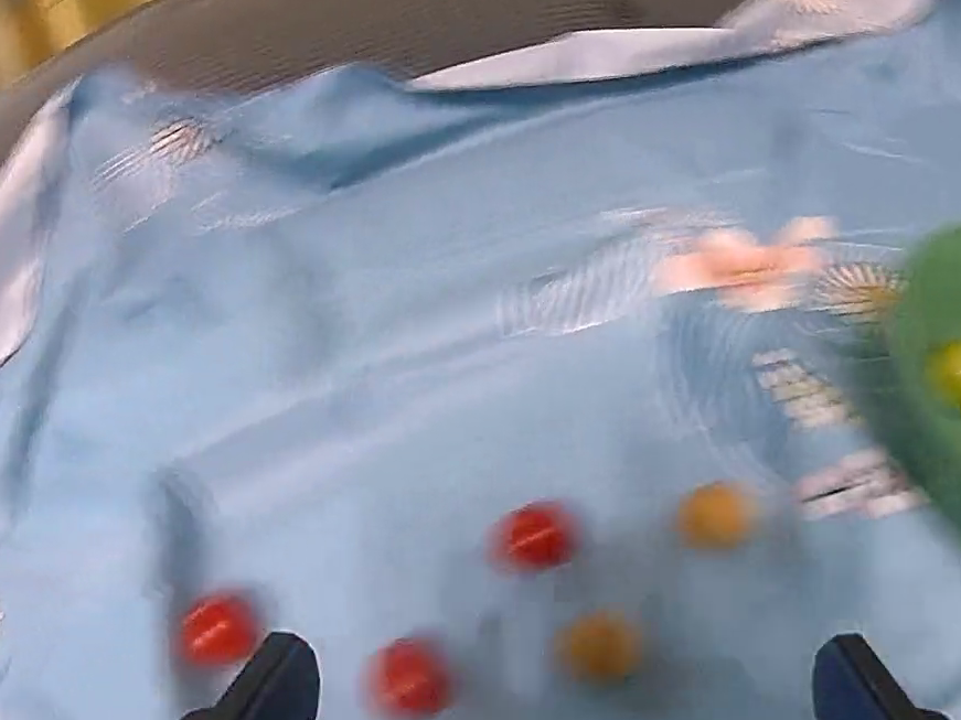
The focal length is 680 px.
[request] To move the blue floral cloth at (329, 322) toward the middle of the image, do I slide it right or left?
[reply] Right
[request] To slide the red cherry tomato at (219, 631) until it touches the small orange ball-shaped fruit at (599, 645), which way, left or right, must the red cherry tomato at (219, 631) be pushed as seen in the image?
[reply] Right
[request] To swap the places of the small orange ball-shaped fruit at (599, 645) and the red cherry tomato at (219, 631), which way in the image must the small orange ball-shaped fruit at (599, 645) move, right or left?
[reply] Left
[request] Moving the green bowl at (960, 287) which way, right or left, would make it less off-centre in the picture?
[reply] Left
